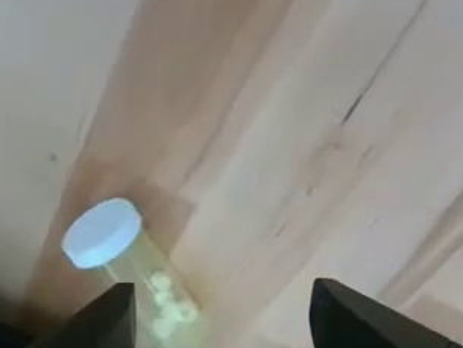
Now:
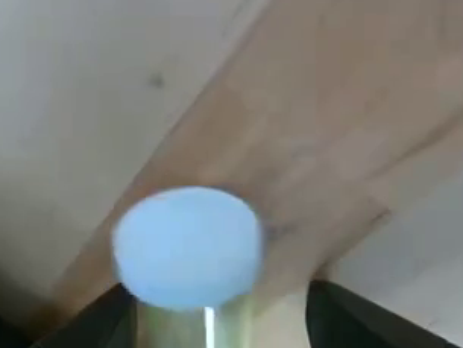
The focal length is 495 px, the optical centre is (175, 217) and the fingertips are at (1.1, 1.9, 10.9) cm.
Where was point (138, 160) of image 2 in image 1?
[56, 201]
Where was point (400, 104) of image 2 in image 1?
[176, 145]
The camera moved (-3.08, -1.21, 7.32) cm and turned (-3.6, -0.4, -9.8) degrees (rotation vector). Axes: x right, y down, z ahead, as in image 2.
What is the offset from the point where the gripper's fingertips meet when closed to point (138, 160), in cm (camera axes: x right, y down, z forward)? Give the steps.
Same point in image 1: (56, 201)
Lens distortion: small
With the camera's turn undone = (56, 201) rotated by (3.6, 0.4, 9.8) degrees = (66, 150)
Disparity in x = 66 - 138 = -72 px
Pixels from centre = 66 - 175 = -109 px
Depth = (focal length * move right - pixels from centre * move ahead) / disparity = (495 * (-3.08) - (-109) * 7.32) / (-72) = (-1524.6 - (-797.88)) / (-72) = -726.72 / (-72) = 10.1 cm
Right of the camera = (x - centre x) * depth / focal length = (138 - 175) * 10.1 / 495 = -0.8 cm
Down from the camera = (y - centre y) * depth / focal length = (160 - 217) * 10.1 / 495 = -1.2 cm
Offset = (right, down, depth) - fingertips = (-0.8, -1.2, 10.1) - (1.1, 1.9, 10.9) = (-1.9, -3.1, -0.8) cm
Is that point where the fingertips would close? no
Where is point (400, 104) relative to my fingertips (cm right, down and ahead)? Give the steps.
Same point in image 1: (176, 145)
Lens distortion: small
With the camera's turn undone = (176, 145) rotated by (3.6, 0.4, 9.8) degrees = (195, 115)
Disparity in x = 195 - 400 = -205 px
Pixels from centre = 195 - 175 = 20 px
Depth = (focal length * move right - pixels from centre * move ahead) / disparity = (495 * (-3.08) - 20 * 7.32) / (-205) = (-1524.6 - 146.4) / (-205) = -1671 / (-205) = 8.2 cm
Right of the camera = (x - centre x) * depth / focal length = (400 - 175) * 8.2 / 495 = 3.7 cm
Down from the camera = (y - centre y) * depth / focal length = (104 - 217) * 8.2 / 495 = -1.9 cm
Offset = (right, down, depth) - fingertips = (3.7, -1.9, 8.2) - (1.1, 1.9, 10.9) = (2.6, -3.8, -2.7) cm
Is that point where the fingertips would close? no
